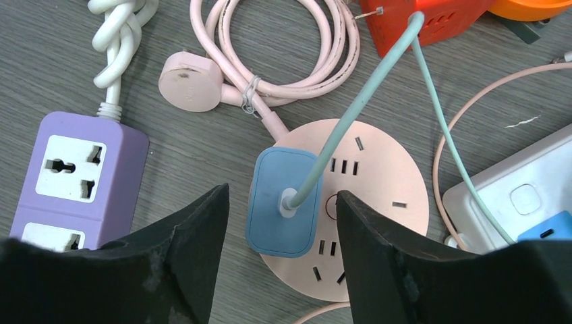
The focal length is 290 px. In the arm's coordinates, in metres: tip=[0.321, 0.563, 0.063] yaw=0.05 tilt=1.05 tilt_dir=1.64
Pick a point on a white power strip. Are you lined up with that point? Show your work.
White power strip: at (519, 196)
Where the gripper would land, going straight down: (284, 199)
Gap right in the image ≈ 0.132 m
Gap up in the image ≈ 0.000 m
Image right, in the arm's axes = (cos(yaw), sin(yaw)) = (cos(0.05), sin(0.05)) = (0.999, 0.050)
Image up, in the arm's axes = (-sin(yaw), cos(yaw)) = (-0.050, 0.999)
Move = gap right × image right + gap up × image up = 0.132 × (0.999, 0.050) + 0.000 × (-0.050, 0.999) = (0.132, 0.007) m
Target = tip + move = (0.321, 0.563) + (0.132, 0.007) = (0.453, 0.570) m
Length of the move = √(0.132² + 0.007²) = 0.132 m
Lined up (within 0.02 m)? 0.132 ≥ 0.02, so no
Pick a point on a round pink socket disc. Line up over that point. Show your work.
Round pink socket disc: at (381, 179)
Where the gripper would land, going straight down: (284, 199)
Gap right in the image ≈ 0.056 m
Gap up in the image ≈ 0.010 m
Image right, in the arm's axes = (cos(yaw), sin(yaw)) = (cos(0.05), sin(0.05)) = (0.999, 0.050)
Image up, in the arm's axes = (-sin(yaw), cos(yaw)) = (-0.050, 0.999)
Move = gap right × image right + gap up × image up = 0.056 × (0.999, 0.050) + 0.010 × (-0.050, 0.999) = (0.055, 0.013) m
Target = tip + move = (0.321, 0.563) + (0.055, 0.013) = (0.376, 0.576) m
Length of the move = √(0.055² + 0.013²) = 0.057 m
Lined up before moving (within 0.02 m)? 0.057 ≥ 0.02, so no
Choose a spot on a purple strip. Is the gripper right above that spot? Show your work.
Purple strip: at (74, 175)
Where the gripper would land, going straight down: (284, 199)
Gap right in the image ≈ -0.116 m
Gap up in the image ≈ 0.011 m
Image right, in the arm's axes = (cos(yaw), sin(yaw)) = (cos(0.05), sin(0.05)) = (0.999, 0.050)
Image up, in the arm's axes = (-sin(yaw), cos(yaw)) = (-0.050, 0.999)
Move = gap right × image right + gap up × image up = -0.116 × (0.999, 0.050) + 0.011 × (-0.050, 0.999) = (-0.116, 0.005) m
Target = tip + move = (0.321, 0.563) + (-0.116, 0.005) = (0.205, 0.568) m
Length of the move = √((-0.116)² + 0.005²) = 0.116 m
Lined up (within 0.02 m)? 0.116 ≥ 0.02, so no
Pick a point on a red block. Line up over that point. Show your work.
Red block: at (432, 21)
Where the gripper would land, going straight down: (284, 199)
Gap right in the image ≈ 0.085 m
Gap up in the image ≈ 0.099 m
Image right, in the arm's axes = (cos(yaw), sin(yaw)) = (cos(0.05), sin(0.05)) = (0.999, 0.050)
Image up, in the arm's axes = (-sin(yaw), cos(yaw)) = (-0.050, 0.999)
Move = gap right × image right + gap up × image up = 0.085 × (0.999, 0.050) + 0.099 × (-0.050, 0.999) = (0.080, 0.103) m
Target = tip + move = (0.321, 0.563) + (0.080, 0.103) = (0.401, 0.666) m
Length of the move = √(0.080² + 0.103²) = 0.130 m
Lined up before moving (within 0.02 m)? 0.130 ≥ 0.02, so no
